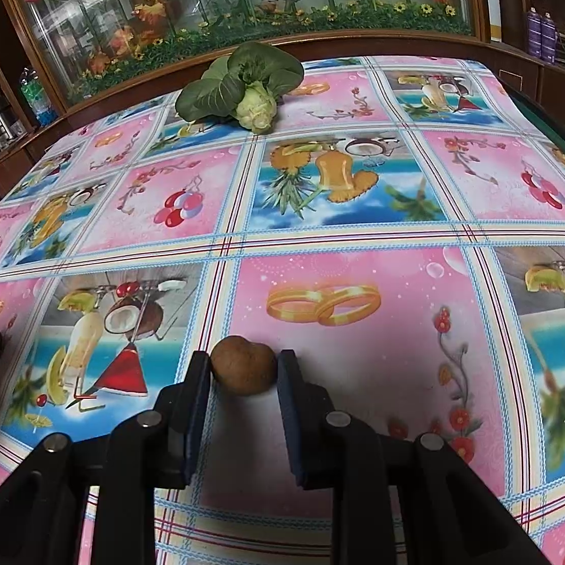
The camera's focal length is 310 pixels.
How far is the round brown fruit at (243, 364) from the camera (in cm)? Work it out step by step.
True size ≈ 2.2 cm
Edge pixels: (243, 337), (243, 395)
Apparent size = 395 - 337 = 58 px
Distance from the camera = focal length · true size / apparent size = 310 · 2.2 / 58 = 11.8 cm
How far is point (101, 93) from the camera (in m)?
1.047
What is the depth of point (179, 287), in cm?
17.4
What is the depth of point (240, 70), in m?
0.265
